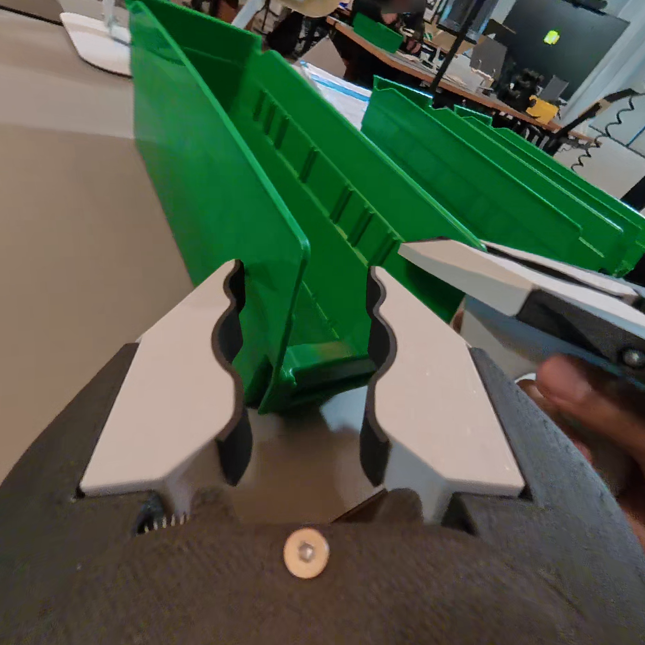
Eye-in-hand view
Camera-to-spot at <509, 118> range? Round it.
371 cm
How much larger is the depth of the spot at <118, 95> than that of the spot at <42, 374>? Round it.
19 cm
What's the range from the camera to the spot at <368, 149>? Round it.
21 cm
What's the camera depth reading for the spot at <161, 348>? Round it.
9 cm
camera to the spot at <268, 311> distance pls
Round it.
14 cm
